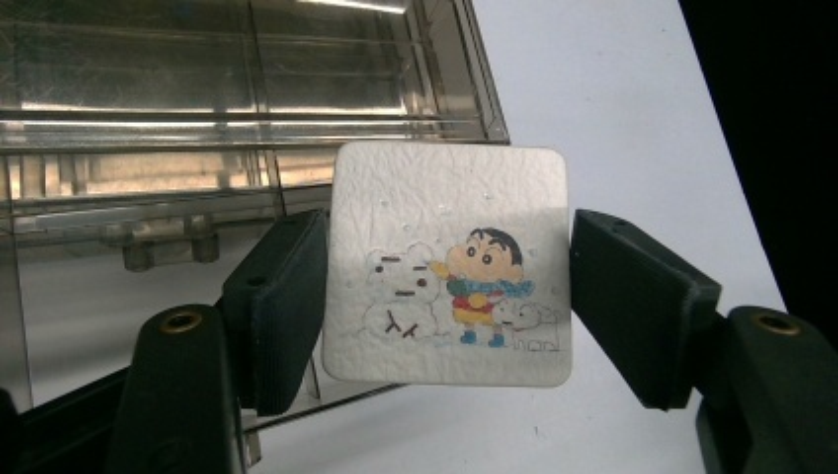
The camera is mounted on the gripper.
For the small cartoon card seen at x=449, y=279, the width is 49 millimetres.
